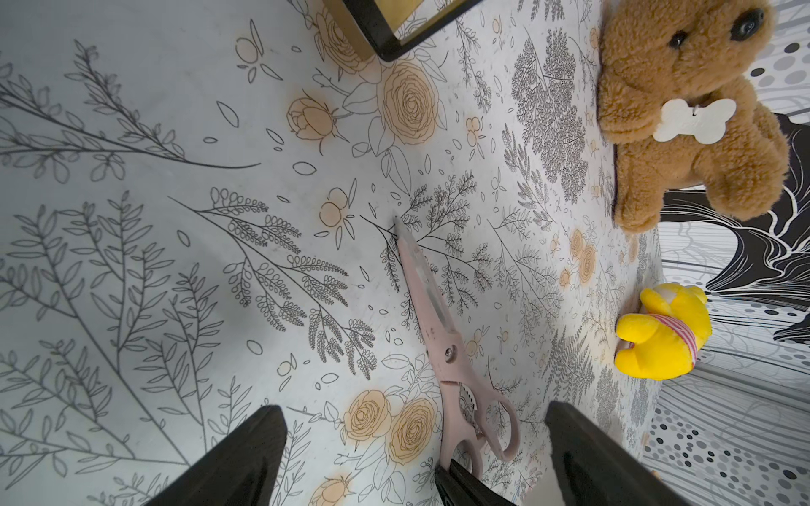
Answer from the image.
the pale pink scissors ahead of fingertips along the approach axis (meters): 0.073
Own-frame vertical TCP shift toward the brown teddy: up
the pale pink scissors offset from gripper (L/R) (meters; positive means right): +0.029
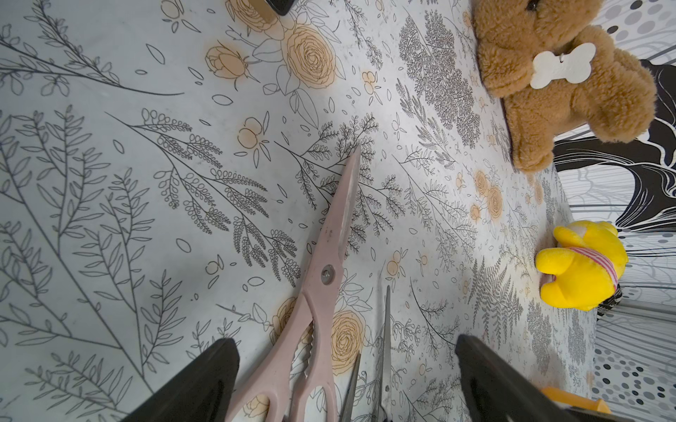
the brown teddy ahead of fingertips along the approach axis (meters): 0.252
Own-frame vertical TCP shift toward the brown teddy: up
the brown teddy offset from gripper (L/R) (meters; positive means right): +0.196
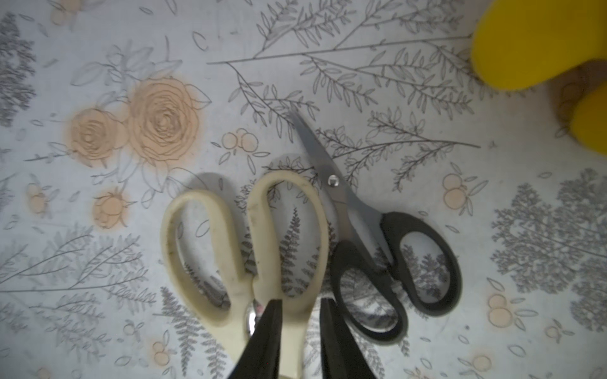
the yellow plush ahead of fingertips along the approach axis (meters): 0.026
Own-frame vertical TCP shift toward the dark blue scissors: up
the yellow plush offset from gripper (L/R) (meters; positive means right): +0.080
